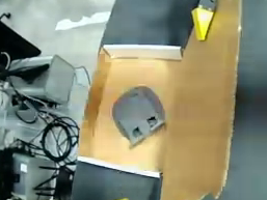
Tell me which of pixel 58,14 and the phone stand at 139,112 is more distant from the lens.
pixel 58,14
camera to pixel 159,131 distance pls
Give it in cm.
roughly 34.6 cm
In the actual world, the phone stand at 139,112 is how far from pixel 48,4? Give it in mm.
roughly 1997 mm
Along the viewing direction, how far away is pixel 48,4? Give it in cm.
roughly 187.0 cm
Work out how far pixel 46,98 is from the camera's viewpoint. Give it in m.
roughly 1.148 m
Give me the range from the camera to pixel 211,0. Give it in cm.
roughly 23.7 cm
